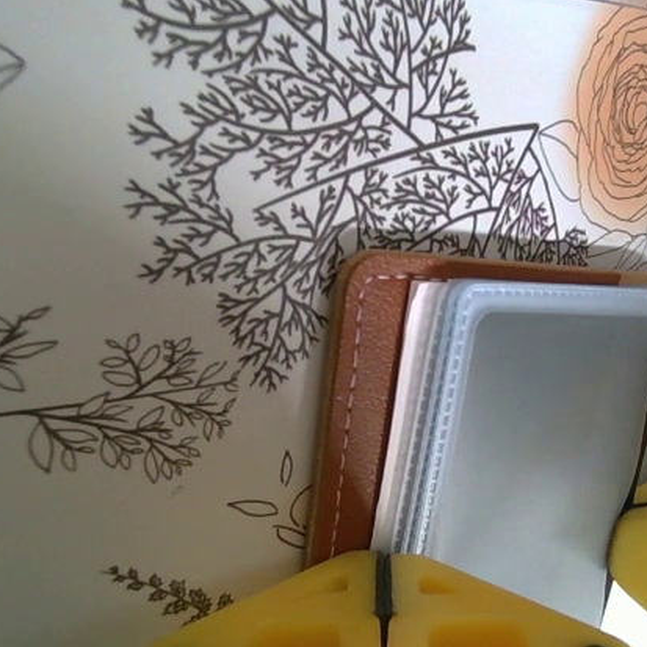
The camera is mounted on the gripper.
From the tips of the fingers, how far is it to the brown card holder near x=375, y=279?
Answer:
Around 47mm.
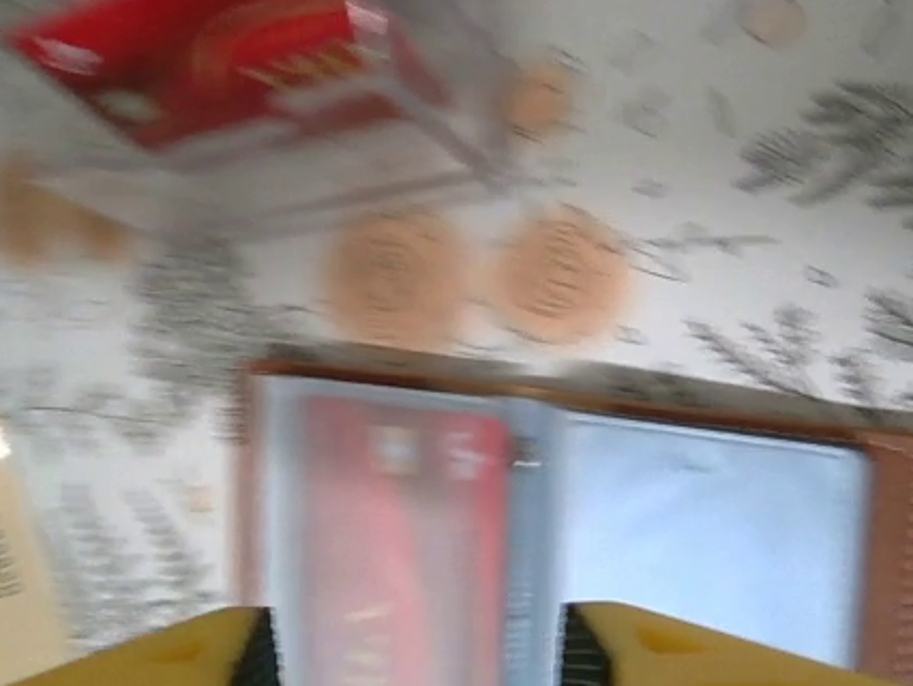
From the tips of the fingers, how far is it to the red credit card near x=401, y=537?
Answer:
Around 100mm.
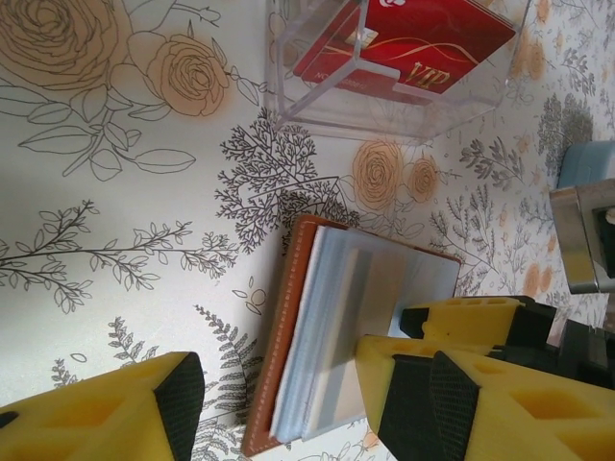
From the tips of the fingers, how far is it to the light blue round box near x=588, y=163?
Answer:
Around 380mm.
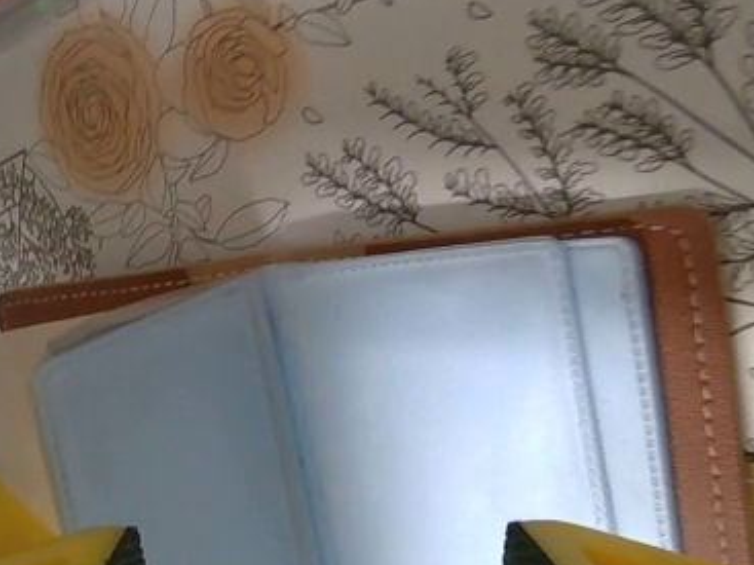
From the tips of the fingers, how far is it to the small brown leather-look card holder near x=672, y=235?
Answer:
Around 72mm.
